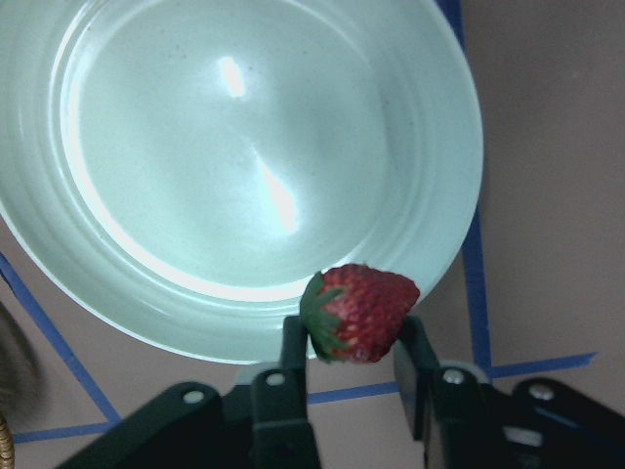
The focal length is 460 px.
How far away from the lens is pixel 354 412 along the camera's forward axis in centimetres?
28.1

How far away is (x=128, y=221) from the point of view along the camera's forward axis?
202mm

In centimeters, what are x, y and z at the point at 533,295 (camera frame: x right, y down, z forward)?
(10.5, 3.1, 22.5)

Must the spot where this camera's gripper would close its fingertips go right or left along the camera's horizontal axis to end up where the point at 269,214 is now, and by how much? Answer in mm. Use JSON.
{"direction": "left", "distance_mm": 34}

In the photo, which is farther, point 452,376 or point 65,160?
point 65,160

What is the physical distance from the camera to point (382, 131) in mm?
175

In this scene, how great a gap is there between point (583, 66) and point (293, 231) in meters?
0.129

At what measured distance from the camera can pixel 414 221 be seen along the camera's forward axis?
7.71 inches

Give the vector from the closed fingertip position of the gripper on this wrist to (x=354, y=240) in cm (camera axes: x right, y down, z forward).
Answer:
(0.4, -3.5, 4.5)

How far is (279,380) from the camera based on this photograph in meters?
0.111

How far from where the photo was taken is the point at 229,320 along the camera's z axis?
229 mm

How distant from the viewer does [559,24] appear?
158 mm

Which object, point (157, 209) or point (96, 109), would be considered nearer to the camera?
point (96, 109)

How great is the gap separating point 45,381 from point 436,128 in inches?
10.50

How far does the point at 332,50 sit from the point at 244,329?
140mm

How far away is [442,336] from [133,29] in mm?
199

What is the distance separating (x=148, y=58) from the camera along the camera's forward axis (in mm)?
164

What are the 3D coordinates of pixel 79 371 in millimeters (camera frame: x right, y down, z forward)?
(-142, 82, 269)

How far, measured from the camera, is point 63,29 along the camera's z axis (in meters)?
0.153

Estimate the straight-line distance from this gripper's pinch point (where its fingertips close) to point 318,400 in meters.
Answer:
0.134

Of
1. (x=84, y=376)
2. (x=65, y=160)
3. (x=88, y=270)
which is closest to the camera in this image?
(x=65, y=160)

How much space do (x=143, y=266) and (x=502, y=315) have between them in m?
0.179

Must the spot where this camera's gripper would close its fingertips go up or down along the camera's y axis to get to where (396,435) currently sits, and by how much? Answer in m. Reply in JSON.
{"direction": "down", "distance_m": 0.091}

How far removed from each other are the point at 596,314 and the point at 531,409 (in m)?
0.160

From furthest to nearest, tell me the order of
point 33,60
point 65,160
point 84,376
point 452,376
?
point 84,376
point 65,160
point 33,60
point 452,376

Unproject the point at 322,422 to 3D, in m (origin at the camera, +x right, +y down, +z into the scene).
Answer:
(0.001, 0.120, 0.288)

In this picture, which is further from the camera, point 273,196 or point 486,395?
point 273,196
